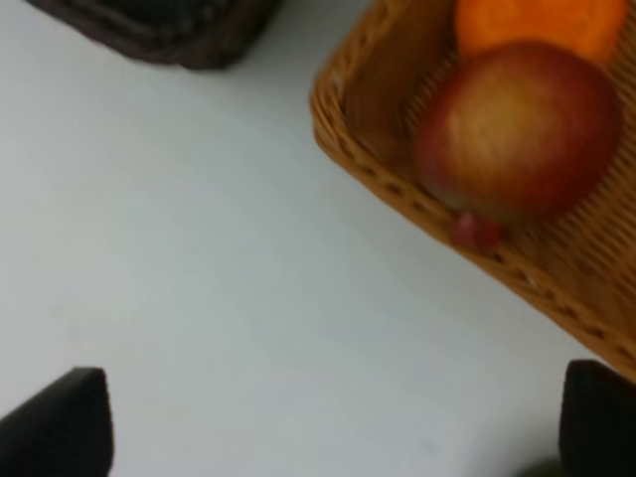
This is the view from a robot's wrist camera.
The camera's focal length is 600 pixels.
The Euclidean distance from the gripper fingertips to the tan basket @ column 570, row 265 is 0.256 metres.
